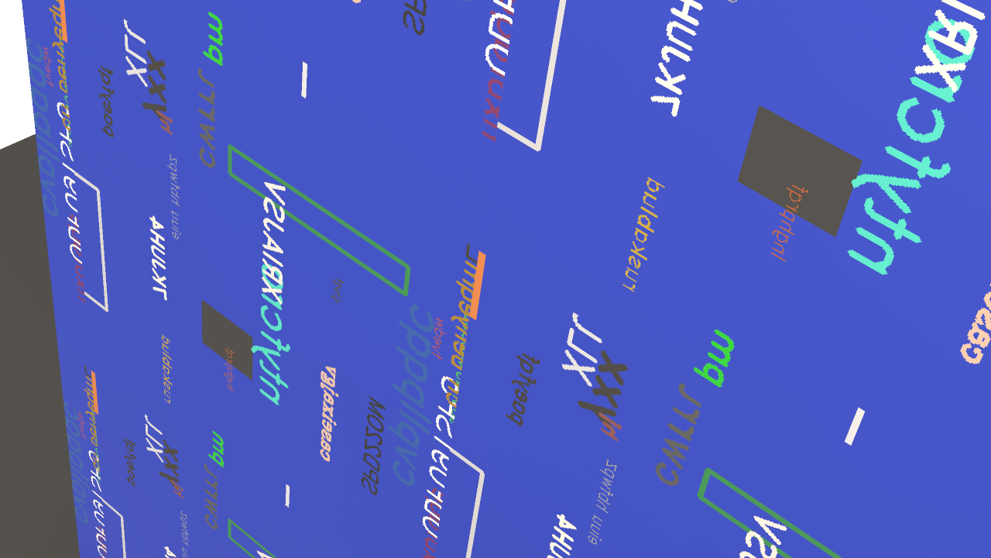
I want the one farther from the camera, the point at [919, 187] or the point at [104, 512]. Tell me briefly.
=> Farther: the point at [104, 512]
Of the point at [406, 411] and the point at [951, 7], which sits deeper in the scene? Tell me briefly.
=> The point at [406, 411], I'd say.
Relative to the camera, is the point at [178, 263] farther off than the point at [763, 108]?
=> Yes.
